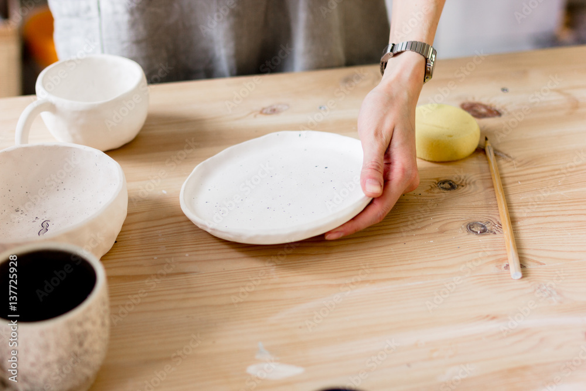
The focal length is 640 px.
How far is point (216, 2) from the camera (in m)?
0.88
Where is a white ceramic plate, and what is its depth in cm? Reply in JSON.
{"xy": [276, 187], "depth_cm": 65.6}
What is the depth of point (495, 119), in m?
0.78
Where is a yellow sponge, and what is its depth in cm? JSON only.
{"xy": [445, 132], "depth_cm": 70.2}
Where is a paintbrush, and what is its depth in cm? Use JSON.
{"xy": [504, 213], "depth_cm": 62.9}
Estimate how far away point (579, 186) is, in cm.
66.5
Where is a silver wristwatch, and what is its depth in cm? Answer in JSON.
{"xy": [413, 48], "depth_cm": 72.8}
